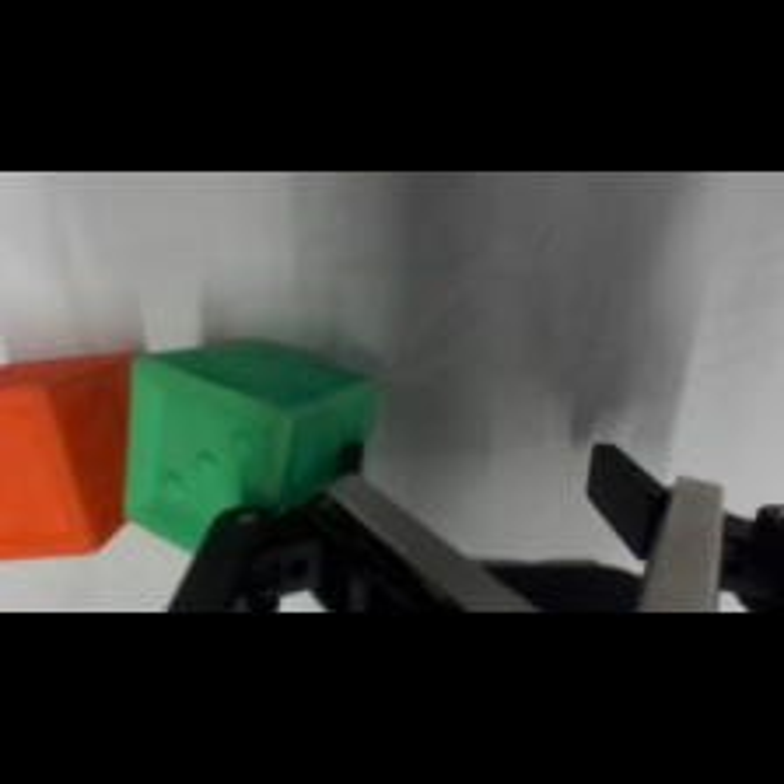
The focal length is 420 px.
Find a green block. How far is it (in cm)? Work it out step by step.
Pixel: (215, 432)
Edges: (131, 448), (341, 448)
Size in pixels = 341 − 131 = 210 px
True size ≈ 5.8 cm
Distance = focal length × true size ÷ size in pixels = 420 × 5.8 ÷ 210 = 11.6 cm
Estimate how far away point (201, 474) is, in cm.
11.2
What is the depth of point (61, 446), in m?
0.118
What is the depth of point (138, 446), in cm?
11.8
